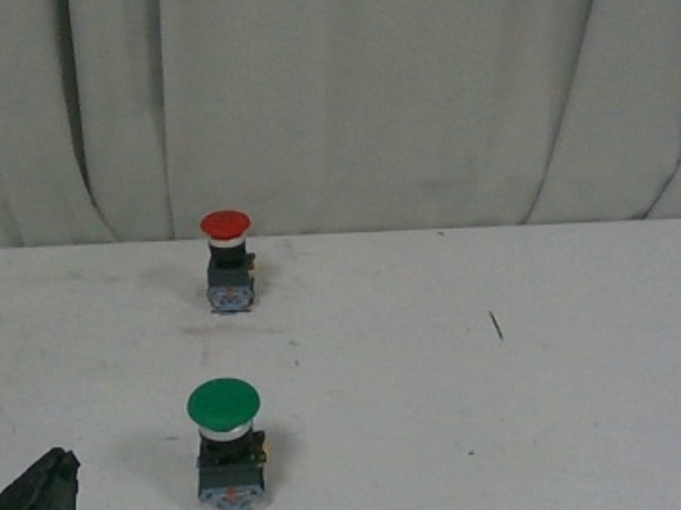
Question: I want to know how far pixel (611,177) is from the camera.
Answer: The range from the camera to pixel (611,177) is 0.703 meters.

Question: Work out how far pixel (124,411) is from the camera's viewpoint.
Answer: The camera sees pixel (124,411) at a depth of 0.497 meters.

Question: How far into the scene is pixel (560,86), counting from the camera?
Answer: From the lens, pixel (560,86) is about 0.643 meters away.

Question: Please report the distance between the lens and pixel (330,400).
Answer: Looking through the camera, pixel (330,400) is about 0.509 meters away.

Question: Which object lies further away from the lens, pixel (208,153) or pixel (514,358)?
Answer: In this photo, of pixel (208,153) and pixel (514,358), the more distant one is pixel (208,153).

